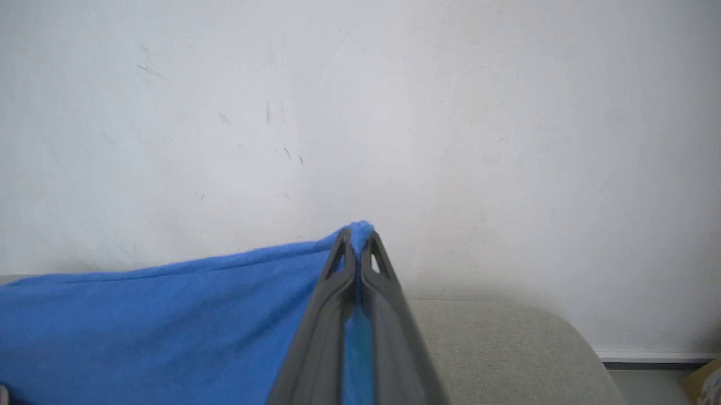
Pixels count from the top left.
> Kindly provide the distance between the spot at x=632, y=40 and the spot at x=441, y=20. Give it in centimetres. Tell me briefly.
Straight-line distance, the spot at x=632, y=40 to the spot at x=441, y=20: 19.4cm.
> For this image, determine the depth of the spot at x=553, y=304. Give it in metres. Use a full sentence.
From the lens, the spot at x=553, y=304 is about 0.523m away.
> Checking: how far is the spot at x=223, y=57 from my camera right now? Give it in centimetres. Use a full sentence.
The spot at x=223, y=57 lies at roughly 32.4cm from the camera.
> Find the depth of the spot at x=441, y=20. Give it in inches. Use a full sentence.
Relative to the camera, the spot at x=441, y=20 sits at a depth of 11.0in.
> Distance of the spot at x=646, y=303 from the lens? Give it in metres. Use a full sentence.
The z-distance from the camera to the spot at x=646, y=303 is 0.494m.
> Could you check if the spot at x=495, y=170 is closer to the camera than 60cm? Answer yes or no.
Yes
